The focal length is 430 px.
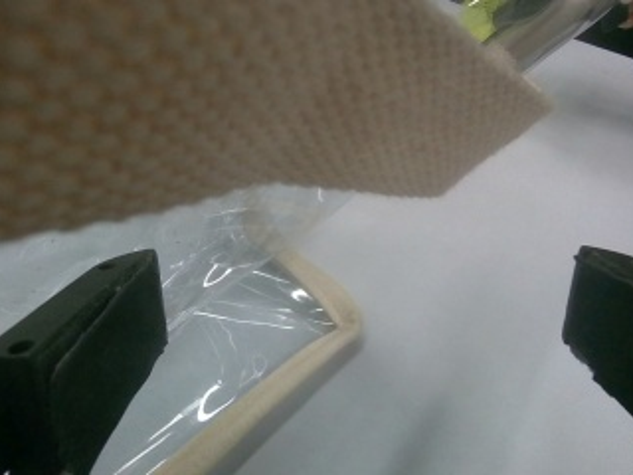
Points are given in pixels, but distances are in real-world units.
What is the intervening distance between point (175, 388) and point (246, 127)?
0.118 m

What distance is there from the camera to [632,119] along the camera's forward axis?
0.372m

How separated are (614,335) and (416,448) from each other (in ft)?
0.274

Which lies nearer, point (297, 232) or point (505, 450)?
point (505, 450)

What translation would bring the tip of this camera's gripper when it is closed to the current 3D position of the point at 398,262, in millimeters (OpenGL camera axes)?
(28, -4, -87)

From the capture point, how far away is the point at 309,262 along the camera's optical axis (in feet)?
0.599

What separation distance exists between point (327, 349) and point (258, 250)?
58 mm

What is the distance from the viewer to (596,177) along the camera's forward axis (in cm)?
28.8

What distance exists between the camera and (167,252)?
181 millimetres

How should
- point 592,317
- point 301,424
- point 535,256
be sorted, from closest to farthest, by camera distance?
point 592,317 < point 301,424 < point 535,256

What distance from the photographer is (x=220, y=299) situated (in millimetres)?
163

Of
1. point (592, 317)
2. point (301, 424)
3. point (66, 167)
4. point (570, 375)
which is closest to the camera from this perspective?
point (66, 167)

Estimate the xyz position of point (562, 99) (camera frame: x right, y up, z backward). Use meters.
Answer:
(0.220, 0.123, -0.379)

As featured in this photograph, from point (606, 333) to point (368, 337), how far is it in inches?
3.83

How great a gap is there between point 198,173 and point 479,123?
0.053 metres

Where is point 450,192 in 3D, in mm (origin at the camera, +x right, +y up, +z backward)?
(77, 26, -248)

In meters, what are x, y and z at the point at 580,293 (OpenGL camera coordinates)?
(0.054, -0.012, -0.087)

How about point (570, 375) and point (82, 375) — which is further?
point (570, 375)

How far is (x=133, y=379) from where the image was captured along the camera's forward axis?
0.252 ft

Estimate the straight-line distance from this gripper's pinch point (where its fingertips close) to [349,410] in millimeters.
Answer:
61

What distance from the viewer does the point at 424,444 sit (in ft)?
0.467

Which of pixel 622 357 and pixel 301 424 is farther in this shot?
pixel 301 424

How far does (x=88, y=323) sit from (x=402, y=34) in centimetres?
5.8

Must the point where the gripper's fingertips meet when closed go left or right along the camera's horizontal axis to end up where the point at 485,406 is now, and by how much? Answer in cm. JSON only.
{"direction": "right", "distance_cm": 5.1}

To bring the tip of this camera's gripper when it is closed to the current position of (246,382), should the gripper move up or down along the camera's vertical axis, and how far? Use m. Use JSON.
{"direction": "down", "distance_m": 0.041}

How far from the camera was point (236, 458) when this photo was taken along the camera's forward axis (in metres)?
0.128

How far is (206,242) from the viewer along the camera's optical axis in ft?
0.615
